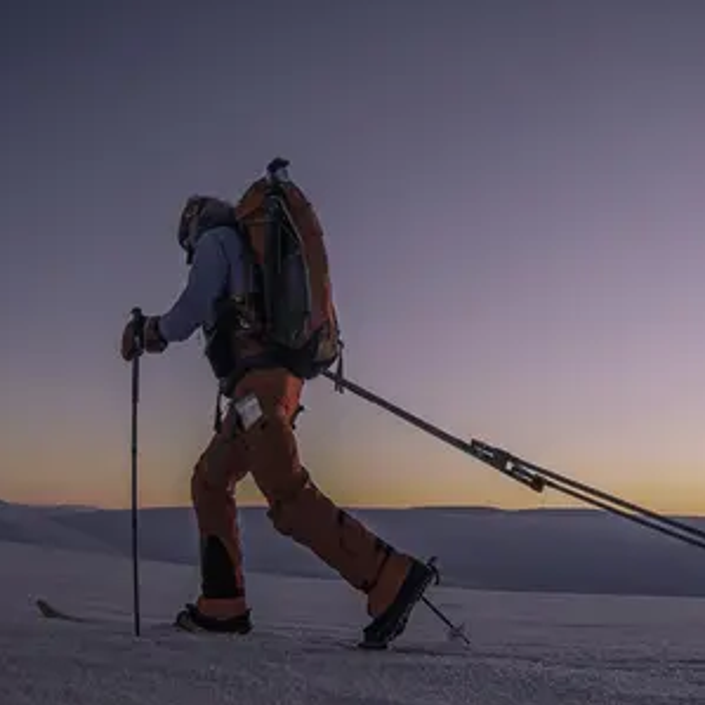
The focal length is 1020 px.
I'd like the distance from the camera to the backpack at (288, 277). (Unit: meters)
3.55

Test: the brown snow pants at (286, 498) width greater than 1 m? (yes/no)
No.

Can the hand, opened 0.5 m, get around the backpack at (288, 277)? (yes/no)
Yes.

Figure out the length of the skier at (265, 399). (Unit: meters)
1.61

